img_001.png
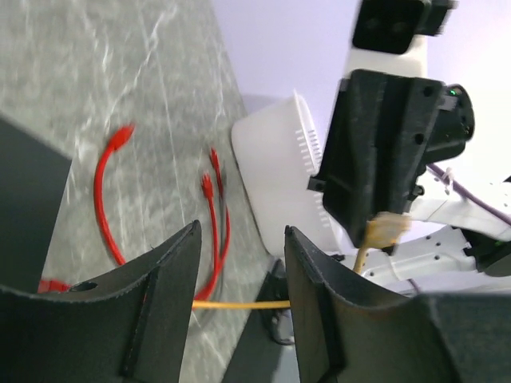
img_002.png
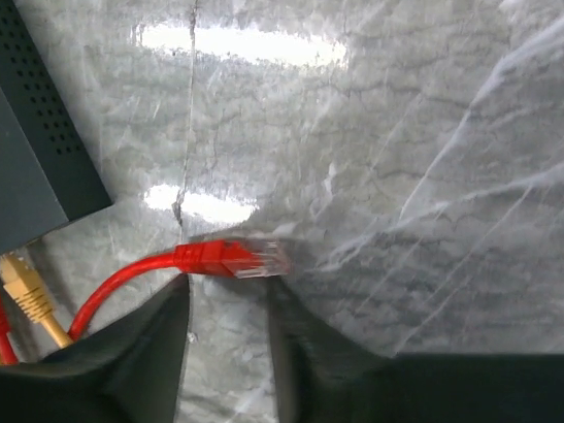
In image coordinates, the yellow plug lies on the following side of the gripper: left.
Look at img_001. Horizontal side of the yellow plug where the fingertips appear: left
